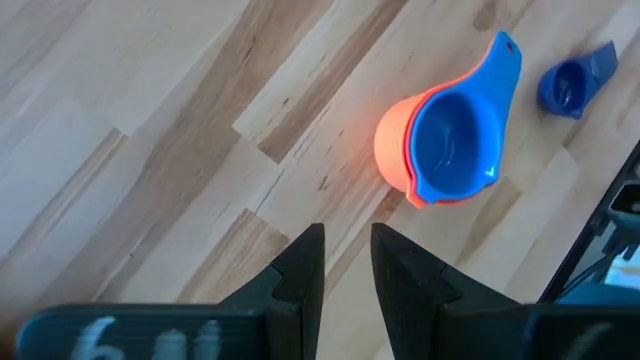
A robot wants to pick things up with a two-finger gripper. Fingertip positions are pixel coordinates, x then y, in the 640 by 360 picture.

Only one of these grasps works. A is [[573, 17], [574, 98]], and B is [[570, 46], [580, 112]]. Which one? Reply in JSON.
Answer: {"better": "B", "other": "finger_hits_object"}

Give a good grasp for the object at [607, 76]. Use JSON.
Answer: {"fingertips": [[570, 43], [575, 121]]}

